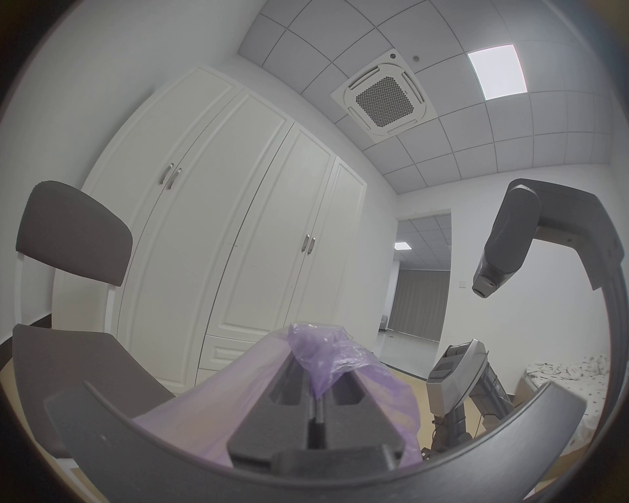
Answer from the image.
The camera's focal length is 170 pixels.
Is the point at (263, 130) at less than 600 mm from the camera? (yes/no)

no

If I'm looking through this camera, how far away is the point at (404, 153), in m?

about 2.047 m

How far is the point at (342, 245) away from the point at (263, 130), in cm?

about 89.7 cm

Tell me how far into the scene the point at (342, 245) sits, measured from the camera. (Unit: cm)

about 119.3 cm

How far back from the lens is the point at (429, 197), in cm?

about 240.9 cm

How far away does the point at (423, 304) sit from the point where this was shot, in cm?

about 507.2 cm

